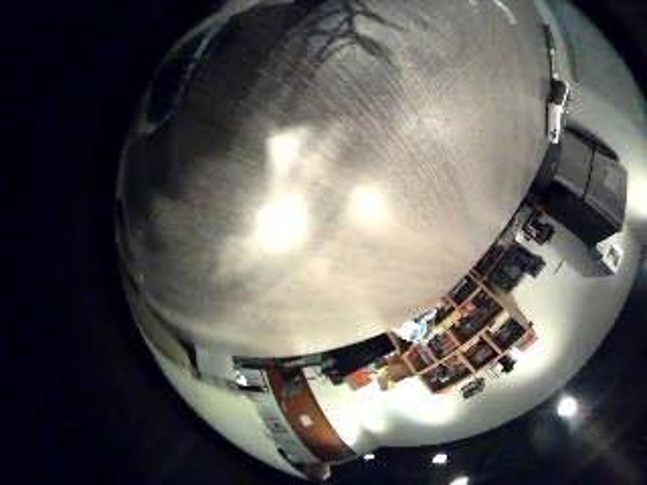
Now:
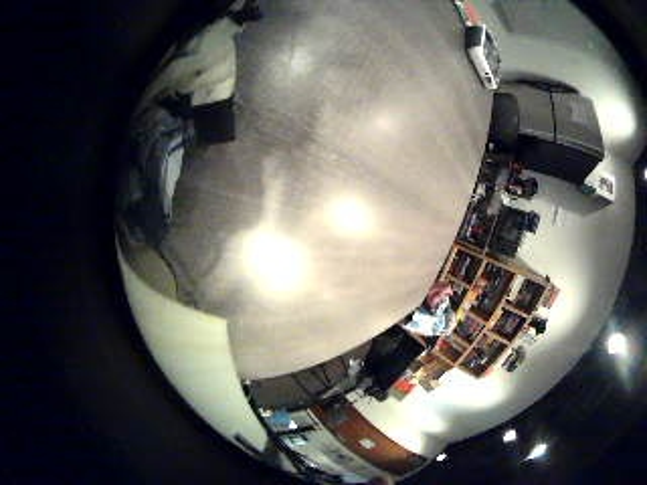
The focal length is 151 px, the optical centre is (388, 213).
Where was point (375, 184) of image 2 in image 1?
[459, 216]
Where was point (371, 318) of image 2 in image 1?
[390, 319]
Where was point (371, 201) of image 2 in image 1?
[450, 228]
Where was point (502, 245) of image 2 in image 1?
[500, 278]
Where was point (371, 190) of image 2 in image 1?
[455, 220]
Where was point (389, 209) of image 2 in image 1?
[456, 236]
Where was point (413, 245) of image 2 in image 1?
[451, 266]
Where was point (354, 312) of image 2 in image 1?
[385, 313]
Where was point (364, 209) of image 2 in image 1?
[444, 234]
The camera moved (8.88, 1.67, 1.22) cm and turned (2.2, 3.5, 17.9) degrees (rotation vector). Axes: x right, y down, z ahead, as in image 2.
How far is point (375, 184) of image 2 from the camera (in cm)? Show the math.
In image 1: (459, 216)
Lens distortion: small
Corrected for the turn = (459, 216) rotated by (-2.2, -3.5, -17.9) degrees = (447, 202)
Parallax in x = 447 - 375 = 72 px
Pixels from centre = 447 - 388 = 59 px
Depth = (focal length * move right - pixels from centre * move ahead) / parallax = (151 * 8.88 - 59 * 1.22) / 72 = (1340.88 - 71.98) / 72 = 1268.9 / 72 = 17.6 cm
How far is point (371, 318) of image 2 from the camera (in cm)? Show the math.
In image 1: (390, 319)
Lens distortion: too large to triangulate
Depth by eye ≈ 25.0 cm
